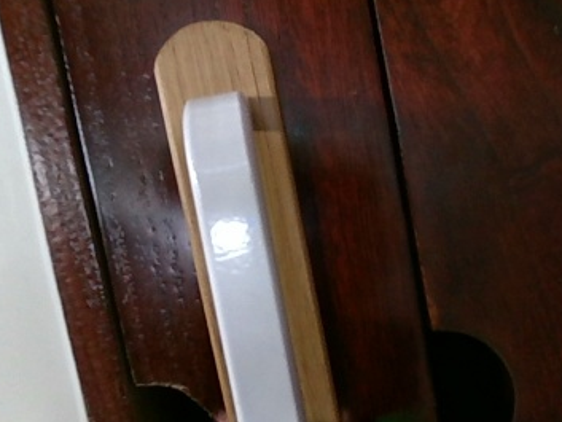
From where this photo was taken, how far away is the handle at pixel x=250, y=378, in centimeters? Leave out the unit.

13.2

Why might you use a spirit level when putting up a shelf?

A spirit level shows whether the shelf is perfectly horizontal.

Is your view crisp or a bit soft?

A bit soft and grainy

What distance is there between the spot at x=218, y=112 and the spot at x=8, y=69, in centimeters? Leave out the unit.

6.7

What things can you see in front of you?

White bar, pale wood strip, dark wood panels

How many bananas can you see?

There are no bananas in view.

